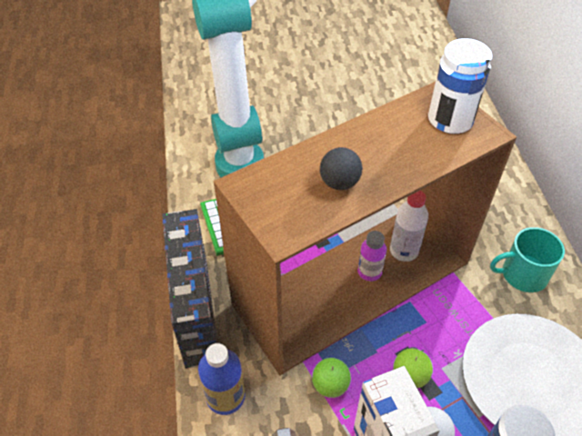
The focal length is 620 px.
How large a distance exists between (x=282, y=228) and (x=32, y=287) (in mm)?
1458

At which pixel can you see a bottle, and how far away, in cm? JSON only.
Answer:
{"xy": [222, 380], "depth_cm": 88.1}

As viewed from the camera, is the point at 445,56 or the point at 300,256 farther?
the point at 300,256

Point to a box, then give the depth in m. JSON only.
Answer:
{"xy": [188, 286], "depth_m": 0.935}

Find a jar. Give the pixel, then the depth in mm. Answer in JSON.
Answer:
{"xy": [459, 85], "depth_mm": 827}

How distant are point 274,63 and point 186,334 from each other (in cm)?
82.1

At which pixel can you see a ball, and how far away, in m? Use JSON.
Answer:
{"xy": [341, 168], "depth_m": 0.788}

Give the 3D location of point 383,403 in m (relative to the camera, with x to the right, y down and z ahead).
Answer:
(0.119, 0.239, 0.798)

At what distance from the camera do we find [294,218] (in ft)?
2.626

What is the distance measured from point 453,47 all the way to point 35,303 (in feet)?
5.209

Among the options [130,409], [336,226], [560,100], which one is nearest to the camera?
[336,226]

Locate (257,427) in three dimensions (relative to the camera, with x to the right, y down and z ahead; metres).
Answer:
(-0.051, 0.322, 0.952)

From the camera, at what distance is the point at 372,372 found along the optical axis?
39.68 inches

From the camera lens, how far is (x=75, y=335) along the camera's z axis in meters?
1.872

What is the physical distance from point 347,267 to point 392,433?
1.312 feet

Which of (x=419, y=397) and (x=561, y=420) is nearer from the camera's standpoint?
(x=419, y=397)

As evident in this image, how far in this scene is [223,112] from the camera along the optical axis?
1.162 meters

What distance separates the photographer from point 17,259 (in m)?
2.050

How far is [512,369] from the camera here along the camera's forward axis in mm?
1007

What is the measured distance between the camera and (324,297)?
1.090m

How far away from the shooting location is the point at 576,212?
1319mm
